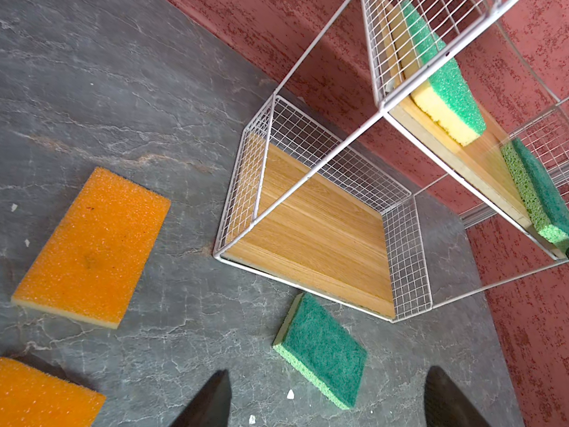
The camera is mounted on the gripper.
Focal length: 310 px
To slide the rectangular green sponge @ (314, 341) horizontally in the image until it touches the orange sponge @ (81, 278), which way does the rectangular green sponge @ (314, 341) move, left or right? Left
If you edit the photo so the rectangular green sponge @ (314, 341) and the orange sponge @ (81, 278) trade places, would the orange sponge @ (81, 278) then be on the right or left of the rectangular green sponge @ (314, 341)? Right
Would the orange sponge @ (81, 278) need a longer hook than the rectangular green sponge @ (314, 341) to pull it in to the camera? No
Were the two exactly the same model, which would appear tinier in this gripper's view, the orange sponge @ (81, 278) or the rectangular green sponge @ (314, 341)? The rectangular green sponge
